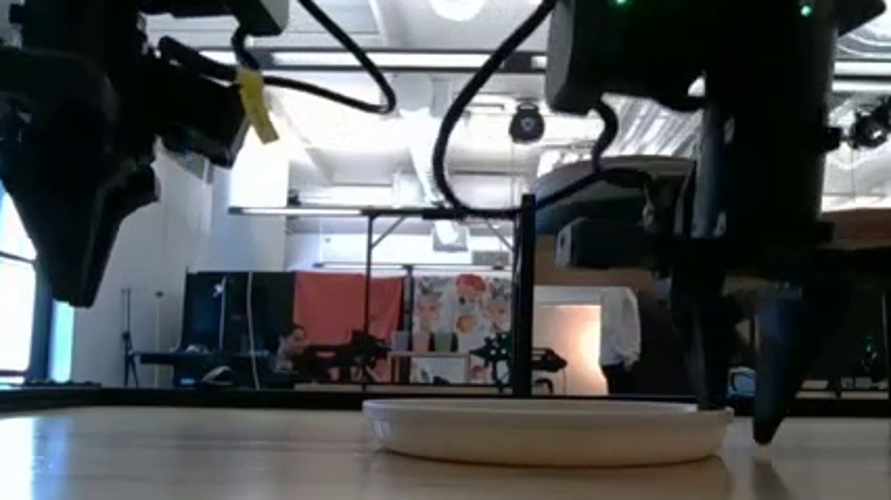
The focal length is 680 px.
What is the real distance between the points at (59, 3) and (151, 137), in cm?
7.7
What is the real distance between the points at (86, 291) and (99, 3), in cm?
14.9
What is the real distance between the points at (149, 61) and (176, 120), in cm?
3.4
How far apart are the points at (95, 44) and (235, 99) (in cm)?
7.0
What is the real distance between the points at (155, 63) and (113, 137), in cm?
5.0
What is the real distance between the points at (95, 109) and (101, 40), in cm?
8.9
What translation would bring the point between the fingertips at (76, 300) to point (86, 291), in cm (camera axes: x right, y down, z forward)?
-0.2, -0.5, 1.3
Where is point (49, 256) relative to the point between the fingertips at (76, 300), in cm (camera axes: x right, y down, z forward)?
0.0, -2.1, -2.2
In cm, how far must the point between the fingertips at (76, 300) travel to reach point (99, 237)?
4.0
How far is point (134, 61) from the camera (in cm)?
35.0
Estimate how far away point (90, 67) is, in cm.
28.3
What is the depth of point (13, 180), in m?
0.323
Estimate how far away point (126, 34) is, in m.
0.352
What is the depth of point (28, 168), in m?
0.325
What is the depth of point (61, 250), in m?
0.337
